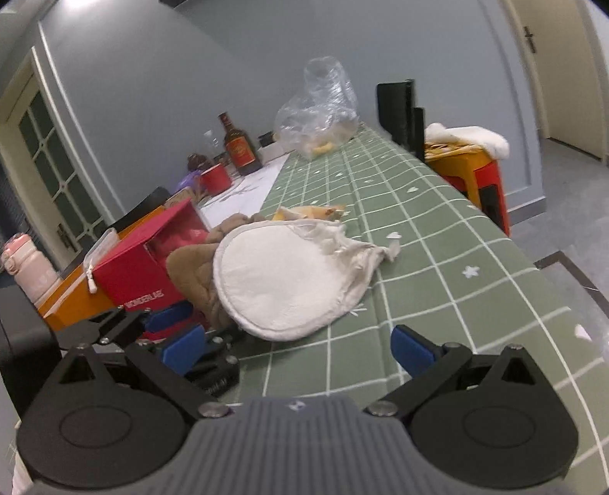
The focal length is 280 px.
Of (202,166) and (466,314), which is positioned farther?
(202,166)

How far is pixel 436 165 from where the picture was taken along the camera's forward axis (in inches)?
34.38

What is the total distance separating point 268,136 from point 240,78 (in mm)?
279

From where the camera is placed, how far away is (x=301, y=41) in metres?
0.910

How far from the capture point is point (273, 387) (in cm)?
19.0

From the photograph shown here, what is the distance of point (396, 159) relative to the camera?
473mm

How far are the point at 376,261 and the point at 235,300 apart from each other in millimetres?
124

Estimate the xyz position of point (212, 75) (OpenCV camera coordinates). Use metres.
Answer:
(-0.369, -0.703, 0.980)

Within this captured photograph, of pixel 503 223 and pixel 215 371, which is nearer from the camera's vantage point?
pixel 215 371

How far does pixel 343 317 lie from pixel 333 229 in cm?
10.1

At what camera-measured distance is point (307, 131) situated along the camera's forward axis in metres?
0.733

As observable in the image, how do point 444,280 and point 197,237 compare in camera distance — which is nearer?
point 444,280

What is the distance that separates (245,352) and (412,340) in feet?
0.544

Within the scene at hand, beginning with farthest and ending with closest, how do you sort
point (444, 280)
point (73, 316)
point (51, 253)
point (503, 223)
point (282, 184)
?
point (51, 253) → point (503, 223) → point (282, 184) → point (73, 316) → point (444, 280)

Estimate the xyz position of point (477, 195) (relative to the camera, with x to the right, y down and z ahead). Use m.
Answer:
(0.580, -0.178, 0.829)

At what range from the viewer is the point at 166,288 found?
26.1cm

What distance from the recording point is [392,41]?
34.93 inches

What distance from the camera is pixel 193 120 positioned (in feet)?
3.516

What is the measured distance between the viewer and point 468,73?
0.914 metres

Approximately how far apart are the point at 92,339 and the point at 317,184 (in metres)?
0.470

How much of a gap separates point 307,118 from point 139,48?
0.921m

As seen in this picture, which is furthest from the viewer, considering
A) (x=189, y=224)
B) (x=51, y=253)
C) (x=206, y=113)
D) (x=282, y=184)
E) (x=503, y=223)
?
(x=51, y=253)

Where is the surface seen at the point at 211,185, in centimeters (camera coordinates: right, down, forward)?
(-31.2, -21.2, 92.4)
